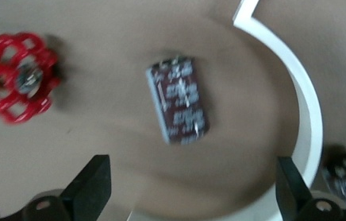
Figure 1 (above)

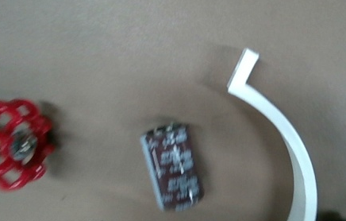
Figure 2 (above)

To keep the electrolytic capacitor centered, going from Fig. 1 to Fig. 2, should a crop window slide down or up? Down.
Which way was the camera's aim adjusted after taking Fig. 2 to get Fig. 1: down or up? Down.
